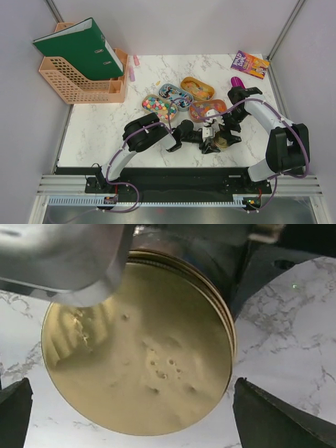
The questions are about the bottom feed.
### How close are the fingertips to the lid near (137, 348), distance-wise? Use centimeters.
1.9 centimetres

